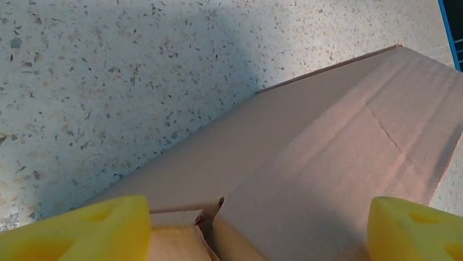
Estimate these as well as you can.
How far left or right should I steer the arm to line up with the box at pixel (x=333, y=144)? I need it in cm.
right by 2.2
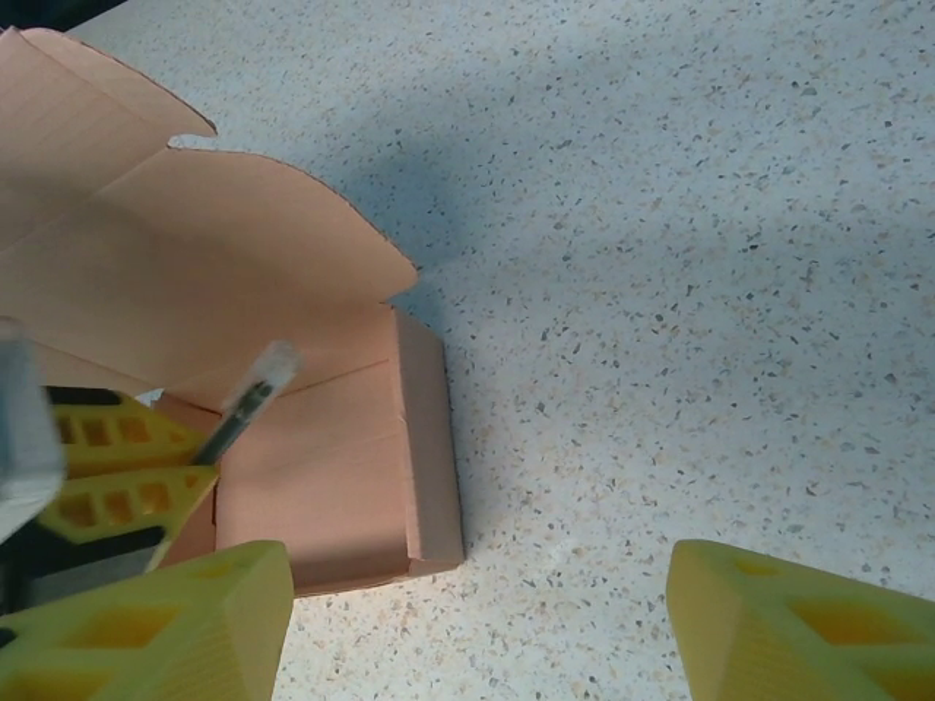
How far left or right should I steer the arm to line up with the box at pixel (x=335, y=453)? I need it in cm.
left by 6.7
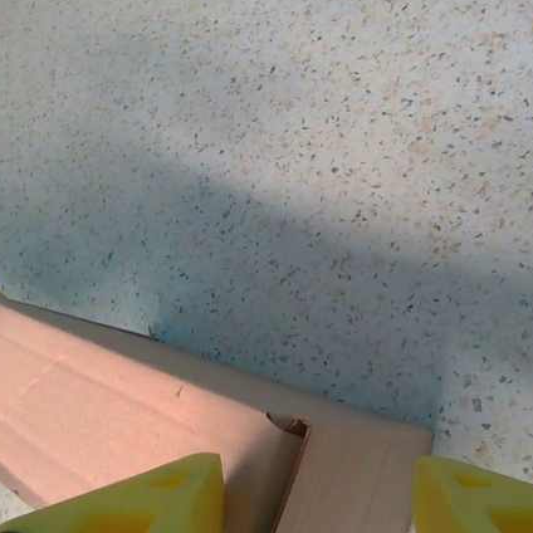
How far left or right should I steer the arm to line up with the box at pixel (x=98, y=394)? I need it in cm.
left by 5.3
